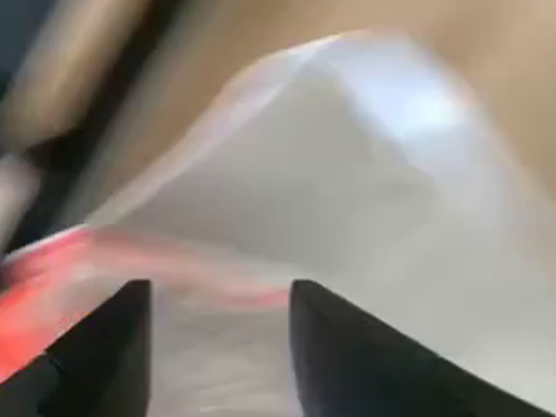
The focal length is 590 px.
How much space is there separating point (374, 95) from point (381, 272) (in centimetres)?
6.8

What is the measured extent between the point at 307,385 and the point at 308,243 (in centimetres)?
14.2

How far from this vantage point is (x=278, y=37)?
227 millimetres

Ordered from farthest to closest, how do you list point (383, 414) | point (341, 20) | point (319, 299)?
point (341, 20) → point (319, 299) → point (383, 414)

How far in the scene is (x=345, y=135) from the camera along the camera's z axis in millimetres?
230

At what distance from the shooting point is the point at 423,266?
0.238 metres

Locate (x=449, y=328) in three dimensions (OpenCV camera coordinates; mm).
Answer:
(65, 46, 242)

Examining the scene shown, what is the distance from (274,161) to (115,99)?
2.75 inches

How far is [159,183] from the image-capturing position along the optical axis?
0.779 feet

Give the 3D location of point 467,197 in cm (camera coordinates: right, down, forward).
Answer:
(6.9, -0.4, 23.3)

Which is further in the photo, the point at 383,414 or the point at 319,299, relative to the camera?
the point at 319,299

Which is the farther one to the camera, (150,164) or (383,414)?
(150,164)

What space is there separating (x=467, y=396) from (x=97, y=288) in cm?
11.5

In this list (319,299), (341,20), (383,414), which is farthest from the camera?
(341,20)

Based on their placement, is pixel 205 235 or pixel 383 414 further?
pixel 205 235

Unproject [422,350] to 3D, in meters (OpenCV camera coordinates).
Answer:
(0.019, 0.019, 0.082)

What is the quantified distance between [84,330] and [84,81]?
17.8cm

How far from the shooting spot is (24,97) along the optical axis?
237 mm

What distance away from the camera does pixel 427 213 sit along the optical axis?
234mm

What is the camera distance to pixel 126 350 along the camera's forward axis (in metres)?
0.074

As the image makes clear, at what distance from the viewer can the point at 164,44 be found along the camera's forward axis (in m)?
0.230

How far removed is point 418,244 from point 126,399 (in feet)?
0.583

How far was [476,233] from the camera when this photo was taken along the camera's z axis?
0.772 ft
